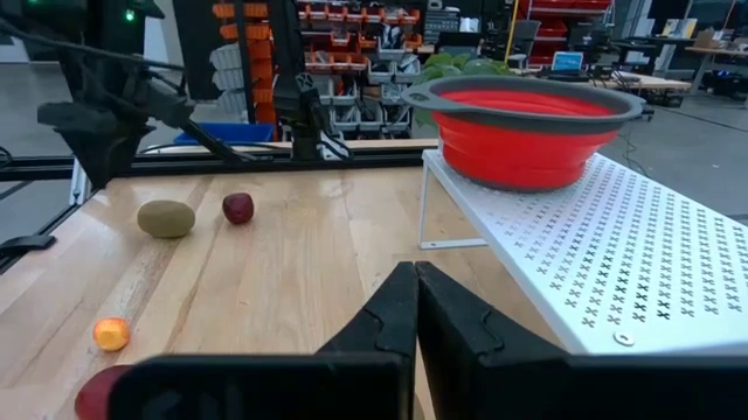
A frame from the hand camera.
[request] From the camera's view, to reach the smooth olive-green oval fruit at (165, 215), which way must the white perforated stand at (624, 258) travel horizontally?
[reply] left
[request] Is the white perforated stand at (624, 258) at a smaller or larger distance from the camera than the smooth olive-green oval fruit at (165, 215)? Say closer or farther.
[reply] closer
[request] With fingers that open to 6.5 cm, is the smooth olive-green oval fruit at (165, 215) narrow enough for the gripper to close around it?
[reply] yes
